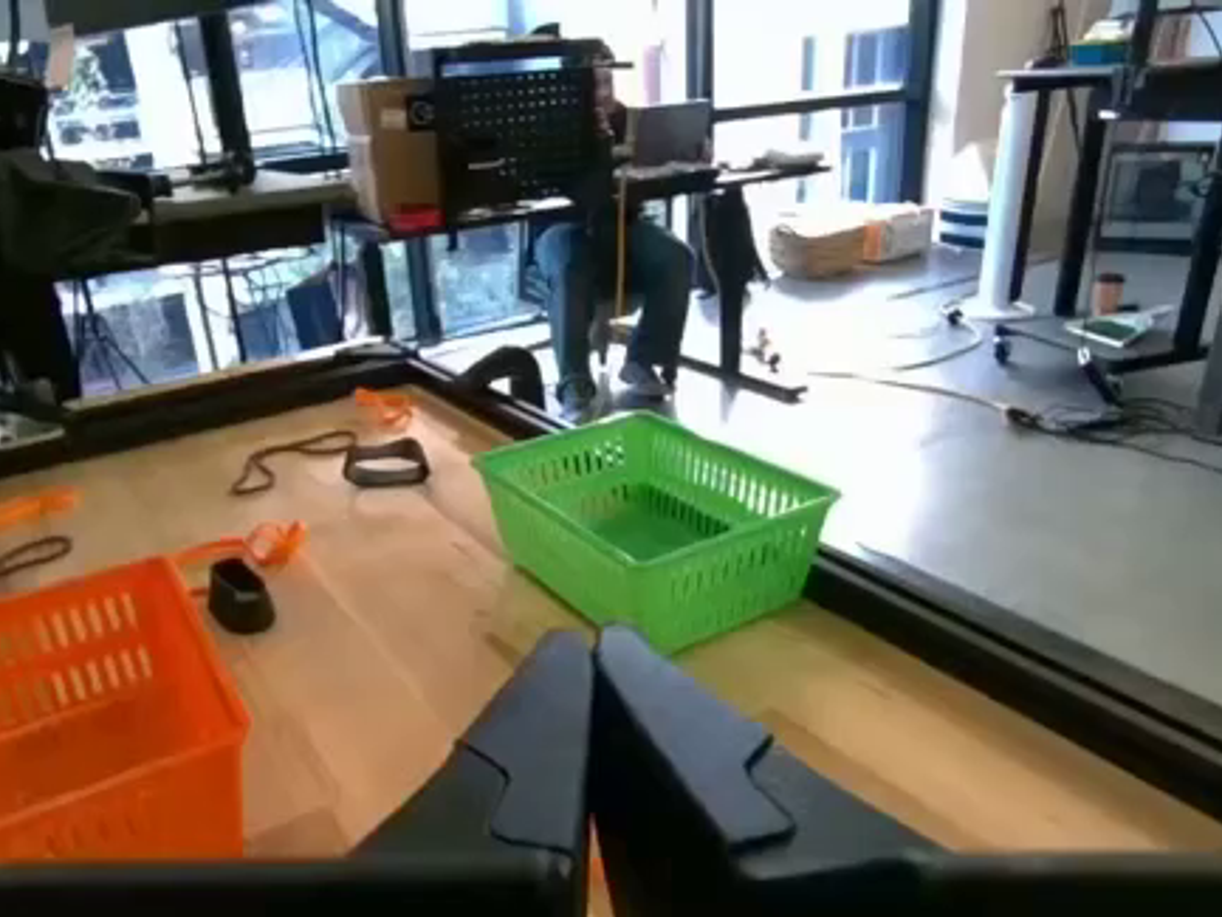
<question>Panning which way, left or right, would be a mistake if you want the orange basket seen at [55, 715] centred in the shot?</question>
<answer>right</answer>
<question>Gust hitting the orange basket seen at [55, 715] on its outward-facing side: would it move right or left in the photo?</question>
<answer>right</answer>
